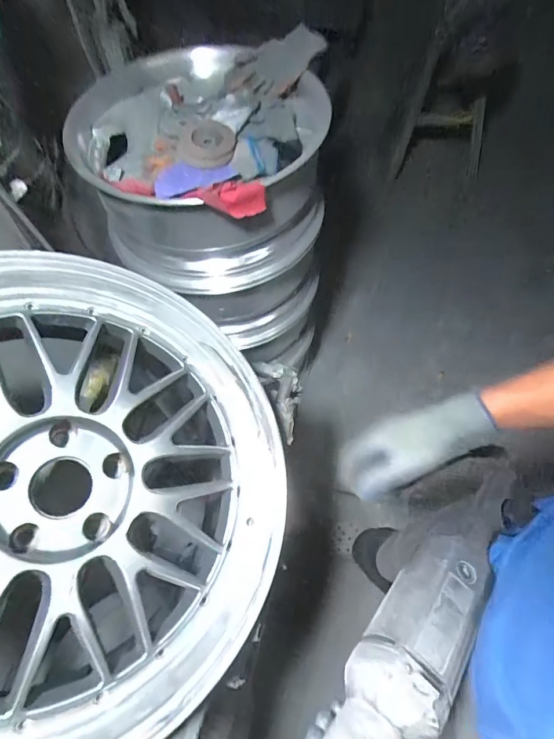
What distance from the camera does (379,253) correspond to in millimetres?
1415

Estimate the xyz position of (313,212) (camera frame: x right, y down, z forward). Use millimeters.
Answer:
(76, -330, 862)

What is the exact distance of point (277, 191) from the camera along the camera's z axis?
2.298 feet

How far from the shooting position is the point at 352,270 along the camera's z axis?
1409 mm

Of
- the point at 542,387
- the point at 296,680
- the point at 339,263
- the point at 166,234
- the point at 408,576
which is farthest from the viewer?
the point at 339,263

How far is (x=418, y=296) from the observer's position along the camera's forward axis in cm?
155.4

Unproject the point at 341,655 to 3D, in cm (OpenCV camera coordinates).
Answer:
(18.3, 81.1, 116.6)

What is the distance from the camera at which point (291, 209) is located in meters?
0.778

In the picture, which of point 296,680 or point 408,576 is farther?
point 296,680

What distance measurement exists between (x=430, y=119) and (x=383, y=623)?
67.52 inches

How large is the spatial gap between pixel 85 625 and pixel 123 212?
25.40 inches

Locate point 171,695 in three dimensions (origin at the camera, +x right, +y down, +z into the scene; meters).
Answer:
(-0.109, 0.336, 0.425)

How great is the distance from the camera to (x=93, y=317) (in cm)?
50.3

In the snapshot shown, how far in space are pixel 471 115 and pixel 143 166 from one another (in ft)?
4.447

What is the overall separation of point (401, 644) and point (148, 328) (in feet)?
1.502

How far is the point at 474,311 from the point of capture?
1.554 metres

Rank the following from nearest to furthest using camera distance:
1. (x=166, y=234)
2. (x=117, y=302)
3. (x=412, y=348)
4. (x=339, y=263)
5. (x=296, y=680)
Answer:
(x=117, y=302) → (x=166, y=234) → (x=296, y=680) → (x=339, y=263) → (x=412, y=348)

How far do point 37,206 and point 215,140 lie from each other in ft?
1.429

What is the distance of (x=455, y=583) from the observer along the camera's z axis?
45.0 centimetres

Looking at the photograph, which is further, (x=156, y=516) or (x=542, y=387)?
(x=156, y=516)

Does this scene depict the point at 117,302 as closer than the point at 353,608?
Yes

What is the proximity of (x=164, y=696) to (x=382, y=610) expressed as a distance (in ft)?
0.798

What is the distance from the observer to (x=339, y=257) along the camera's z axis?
1.373 meters
